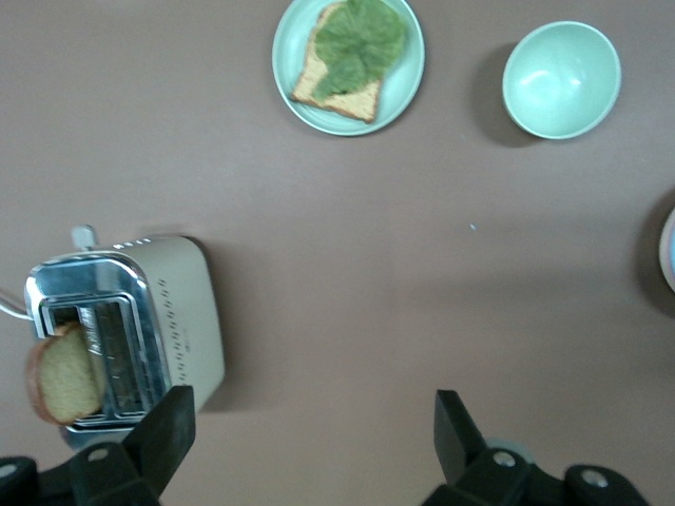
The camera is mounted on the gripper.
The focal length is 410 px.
The distance between the lens and pixel (245, 400) is 656 millimetres.
Between pixel (220, 134) and pixel (111, 388), the more distant from the lens is pixel (220, 134).
By my estimate, pixel (545, 329) is 592 millimetres from the camera.
Going straight from pixel (245, 400) to pixel (545, 329) covers 473 millimetres.
